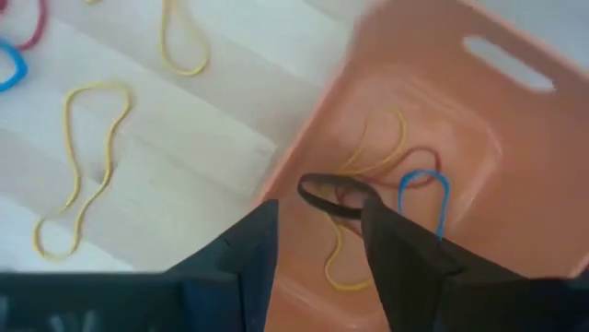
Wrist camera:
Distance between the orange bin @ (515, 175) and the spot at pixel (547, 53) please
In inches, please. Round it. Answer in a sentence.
The estimated distance from the spot at pixel (547, 53) to the orange bin @ (515, 175) is 4 in.
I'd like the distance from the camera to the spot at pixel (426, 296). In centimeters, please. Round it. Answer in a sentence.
Looking through the camera, the spot at pixel (426, 296) is about 7 cm away.
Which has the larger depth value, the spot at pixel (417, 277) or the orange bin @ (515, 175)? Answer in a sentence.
Comparing the spot at pixel (417, 277) with the orange bin @ (515, 175), the object at greater depth is the orange bin @ (515, 175).
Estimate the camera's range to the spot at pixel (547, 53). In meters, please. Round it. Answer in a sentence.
Along the camera's viewing axis, the spot at pixel (547, 53) is 0.12 m out.
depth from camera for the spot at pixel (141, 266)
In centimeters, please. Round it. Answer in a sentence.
The estimated depth of the spot at pixel (141, 266) from the camera is 23 cm.
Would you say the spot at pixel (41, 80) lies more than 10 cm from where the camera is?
yep
